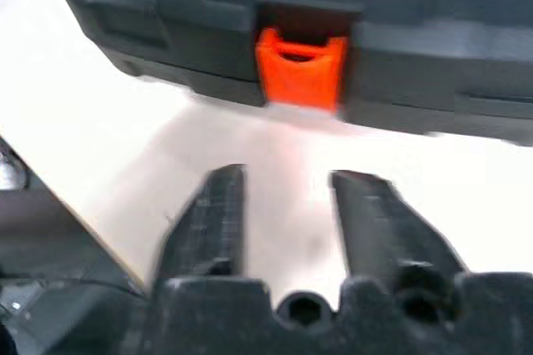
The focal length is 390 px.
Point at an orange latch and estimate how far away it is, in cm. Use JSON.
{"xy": [301, 75], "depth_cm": 12.9}
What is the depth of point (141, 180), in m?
0.174
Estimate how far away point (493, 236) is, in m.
0.142
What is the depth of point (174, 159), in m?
0.176
